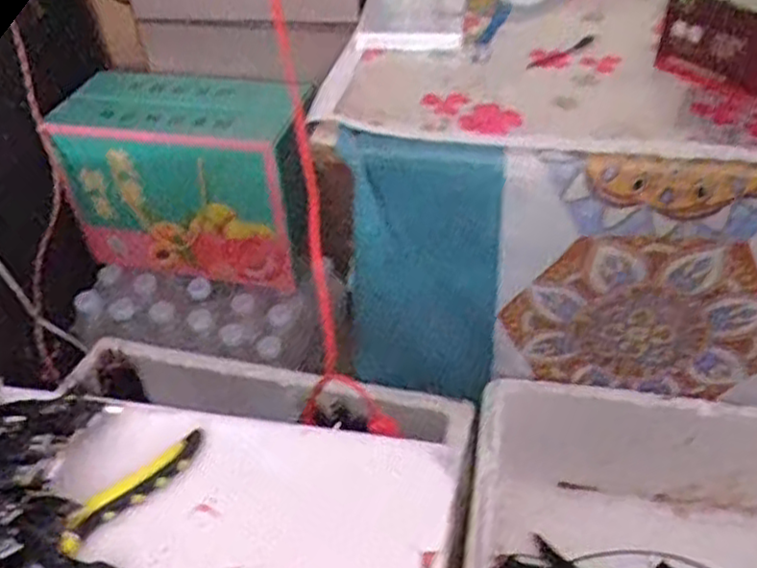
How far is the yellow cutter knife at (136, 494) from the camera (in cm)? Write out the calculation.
Opposite edges: (59, 545), (202, 433)
Actual size parallel to the image plane ≈ 11.5 cm
Size in pixels = √((202 − 59)² + (545 − 433)²) = 182 px
Focal length ≈ 730 px
Distance from the camera = focal length × actual size / size in pixels = 730 × 11.5 / 182 = 46.1 cm
